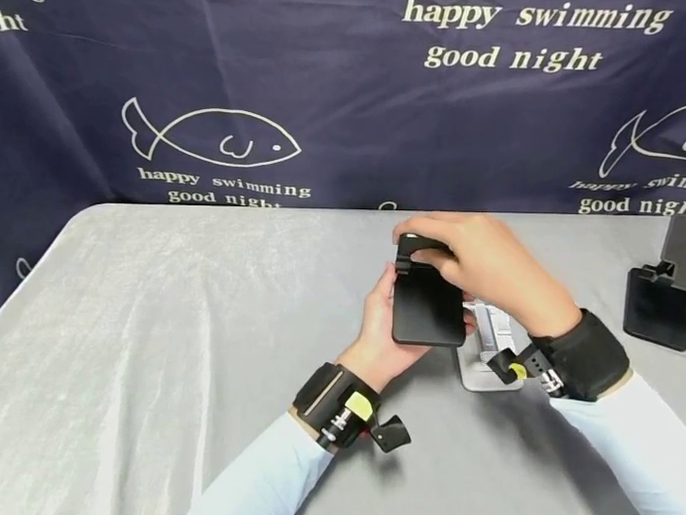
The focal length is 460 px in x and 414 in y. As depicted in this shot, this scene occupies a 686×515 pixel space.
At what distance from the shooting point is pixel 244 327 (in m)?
0.58

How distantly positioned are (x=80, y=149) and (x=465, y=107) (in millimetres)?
542

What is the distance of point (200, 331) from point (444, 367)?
0.949 feet

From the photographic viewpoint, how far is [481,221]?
372 mm

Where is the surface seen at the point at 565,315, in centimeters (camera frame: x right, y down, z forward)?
(17.2, 5.0, 35.2)

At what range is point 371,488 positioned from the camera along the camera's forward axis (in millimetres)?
453

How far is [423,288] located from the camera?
18.71 inches

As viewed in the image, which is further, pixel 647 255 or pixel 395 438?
pixel 647 255

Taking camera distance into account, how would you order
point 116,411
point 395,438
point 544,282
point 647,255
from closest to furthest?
point 544,282, point 395,438, point 116,411, point 647,255

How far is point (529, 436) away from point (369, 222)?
0.36m

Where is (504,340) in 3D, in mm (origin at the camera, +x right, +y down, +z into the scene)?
(187, 106, 534)

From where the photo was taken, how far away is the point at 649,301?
558 millimetres

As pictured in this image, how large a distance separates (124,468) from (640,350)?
562mm

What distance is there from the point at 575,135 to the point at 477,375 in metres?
0.35

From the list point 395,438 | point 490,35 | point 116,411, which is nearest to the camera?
point 395,438

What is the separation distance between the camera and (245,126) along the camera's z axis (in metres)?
0.58

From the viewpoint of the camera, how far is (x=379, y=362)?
0.44m

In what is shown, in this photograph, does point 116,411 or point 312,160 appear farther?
point 312,160

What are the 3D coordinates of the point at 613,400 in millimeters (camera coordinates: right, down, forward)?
(200, 116, 338)

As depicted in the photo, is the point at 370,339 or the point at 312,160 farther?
the point at 312,160

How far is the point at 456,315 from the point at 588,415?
147 mm

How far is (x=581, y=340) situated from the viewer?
335 mm

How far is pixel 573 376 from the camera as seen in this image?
33.4cm
